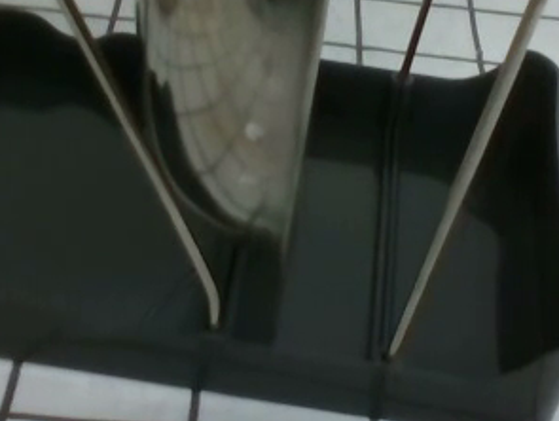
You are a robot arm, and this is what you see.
The scene depth at the point at 537,228 is 0.359 m.
The depth of the point at 313,33 is 0.229 m.
From the lens, the point at 82,418 is about 0.305 m away.
From the camera's viewpoint, the closer of the point at 535,90 and the point at 148,325 is the point at 148,325.
The point at 69,211 lies at roughly 0.363 m from the camera.
